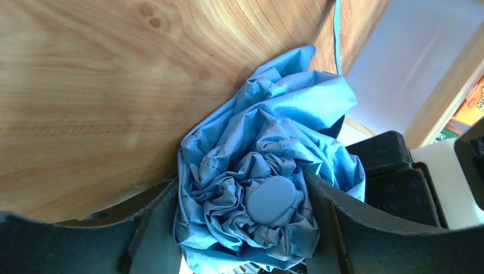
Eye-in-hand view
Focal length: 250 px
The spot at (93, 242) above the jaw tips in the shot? No.
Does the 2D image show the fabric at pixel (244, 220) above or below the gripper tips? The fabric at pixel (244, 220) appears below the gripper tips in the 2D image.
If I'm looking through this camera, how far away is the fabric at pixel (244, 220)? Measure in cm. Estimated at 10.4 cm.
